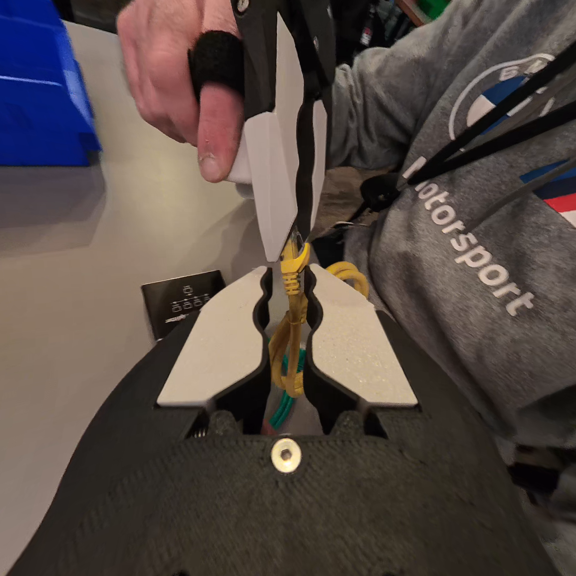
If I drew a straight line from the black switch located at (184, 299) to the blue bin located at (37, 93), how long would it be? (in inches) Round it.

9 inches.

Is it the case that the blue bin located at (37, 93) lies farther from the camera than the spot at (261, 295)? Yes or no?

Yes.

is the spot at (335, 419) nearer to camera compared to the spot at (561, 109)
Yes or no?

Yes.

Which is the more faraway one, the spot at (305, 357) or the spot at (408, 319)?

The spot at (408, 319).

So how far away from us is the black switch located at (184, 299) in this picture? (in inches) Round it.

10 inches.

